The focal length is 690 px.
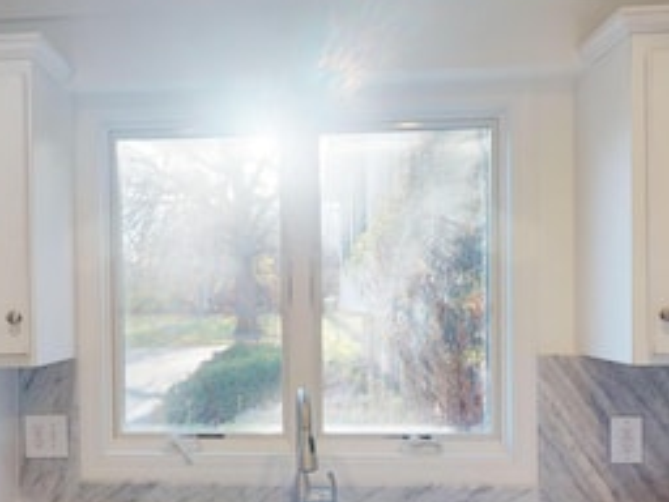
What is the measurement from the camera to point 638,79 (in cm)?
165

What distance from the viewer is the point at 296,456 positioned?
186 cm

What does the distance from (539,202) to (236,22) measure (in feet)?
3.11

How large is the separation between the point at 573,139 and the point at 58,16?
1.43 m

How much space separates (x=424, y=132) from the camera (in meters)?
2.03

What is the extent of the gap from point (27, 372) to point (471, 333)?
1.27 meters

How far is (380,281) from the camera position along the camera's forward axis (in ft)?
6.55

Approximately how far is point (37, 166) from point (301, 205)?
2.37ft

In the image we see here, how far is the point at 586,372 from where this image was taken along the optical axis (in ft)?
6.29

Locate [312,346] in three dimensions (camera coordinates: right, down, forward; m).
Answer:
(-0.07, 0.28, 1.97)

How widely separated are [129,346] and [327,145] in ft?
2.68

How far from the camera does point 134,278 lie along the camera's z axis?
1973mm

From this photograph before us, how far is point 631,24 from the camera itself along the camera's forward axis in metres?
1.65

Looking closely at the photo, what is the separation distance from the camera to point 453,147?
2.04 m

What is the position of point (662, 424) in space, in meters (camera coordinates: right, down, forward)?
(0.85, 0.46, 1.90)

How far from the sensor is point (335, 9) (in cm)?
190

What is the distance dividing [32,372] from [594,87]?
1679mm

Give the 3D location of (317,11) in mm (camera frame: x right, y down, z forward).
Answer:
(-59, -623, 1895)
